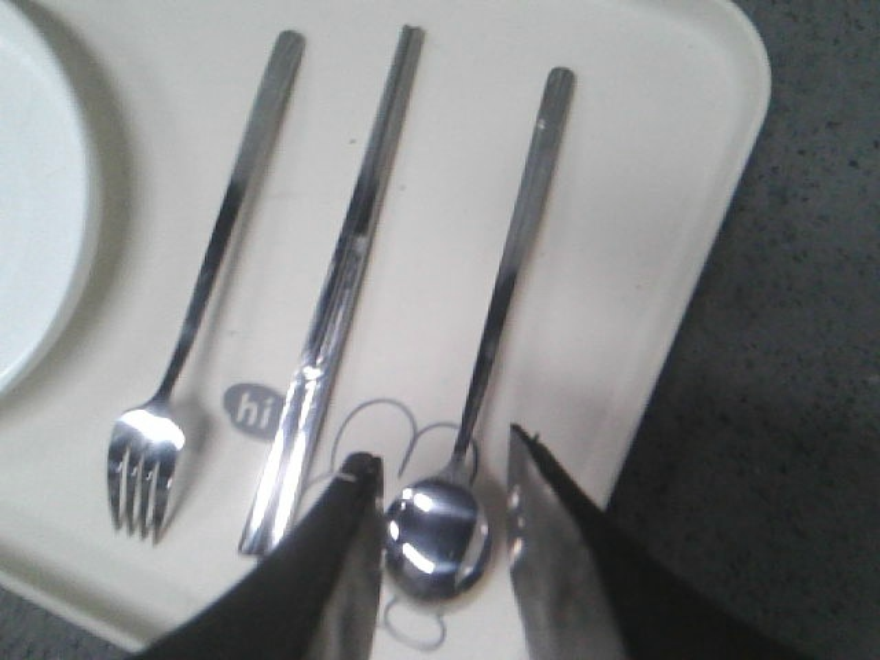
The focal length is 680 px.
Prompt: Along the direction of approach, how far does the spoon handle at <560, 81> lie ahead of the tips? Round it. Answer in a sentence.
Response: The along-axis distance from the fingertips to the spoon handle at <560, 81> works out to 14cm.

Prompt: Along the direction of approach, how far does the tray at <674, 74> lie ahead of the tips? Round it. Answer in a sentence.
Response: The along-axis distance from the fingertips to the tray at <674, 74> works out to 14cm.

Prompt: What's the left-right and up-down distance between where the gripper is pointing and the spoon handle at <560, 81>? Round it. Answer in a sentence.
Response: To face the spoon handle at <560, 81> head-on, the hand should translate 4cm right and 6cm up.

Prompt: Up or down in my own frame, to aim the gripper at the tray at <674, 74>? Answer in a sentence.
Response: In the gripper frame, the vertical direction toward the tray at <674, 74> is up.

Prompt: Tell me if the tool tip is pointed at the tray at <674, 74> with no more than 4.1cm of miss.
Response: No.

